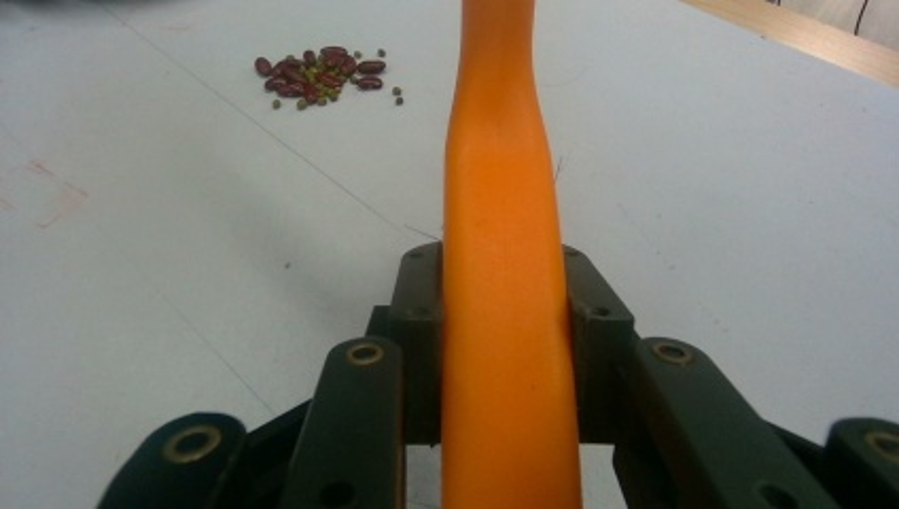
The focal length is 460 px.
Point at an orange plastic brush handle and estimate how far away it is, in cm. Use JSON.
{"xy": [509, 266], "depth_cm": 8.8}
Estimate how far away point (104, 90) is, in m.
0.260
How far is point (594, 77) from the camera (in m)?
0.290
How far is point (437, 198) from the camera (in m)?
0.230
